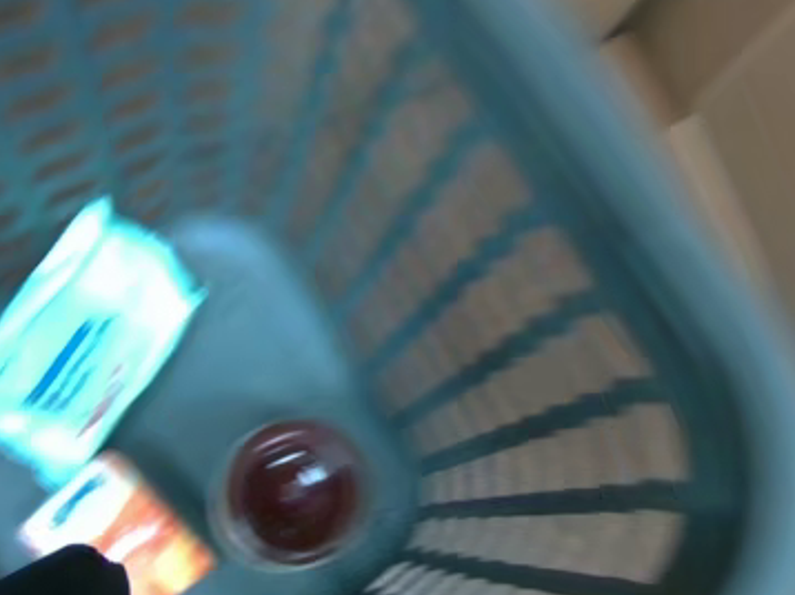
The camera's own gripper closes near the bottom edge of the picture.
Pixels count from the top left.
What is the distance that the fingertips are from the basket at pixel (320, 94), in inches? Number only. 10.0
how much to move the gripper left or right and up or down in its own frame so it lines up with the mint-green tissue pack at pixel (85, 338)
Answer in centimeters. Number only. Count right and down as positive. -18.1, 8.3
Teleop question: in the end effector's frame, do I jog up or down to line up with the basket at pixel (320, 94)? up
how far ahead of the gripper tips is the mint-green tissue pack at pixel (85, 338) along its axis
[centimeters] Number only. 23.9
